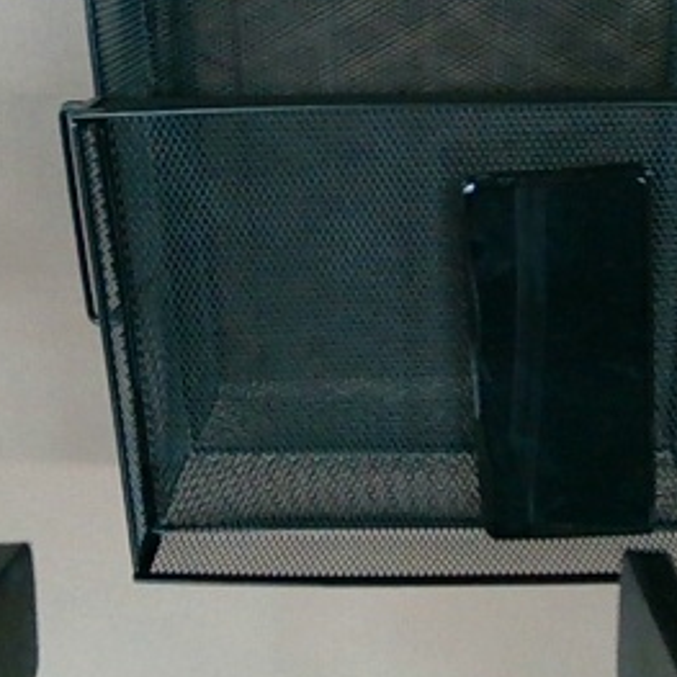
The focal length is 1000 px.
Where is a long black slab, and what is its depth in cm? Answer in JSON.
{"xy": [559, 353], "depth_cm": 38.8}
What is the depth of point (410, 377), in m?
0.543
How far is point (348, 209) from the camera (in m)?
0.383
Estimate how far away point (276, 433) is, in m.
0.523
